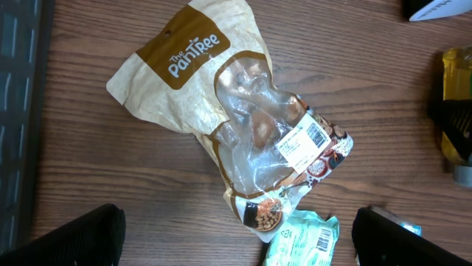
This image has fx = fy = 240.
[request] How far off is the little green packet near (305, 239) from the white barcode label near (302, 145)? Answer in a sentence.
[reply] Measured point to point, the white barcode label near (302, 145) and the little green packet near (305, 239) are 106 millimetres apart.
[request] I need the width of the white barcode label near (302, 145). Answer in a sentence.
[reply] The white barcode label near (302, 145) measures 48 millimetres across.
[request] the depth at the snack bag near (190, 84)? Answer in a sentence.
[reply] The picture puts the snack bag near (190, 84) at a depth of 199 millimetres.
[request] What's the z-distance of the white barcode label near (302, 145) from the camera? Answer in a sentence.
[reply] The white barcode label near (302, 145) has a depth from the camera of 233 millimetres.
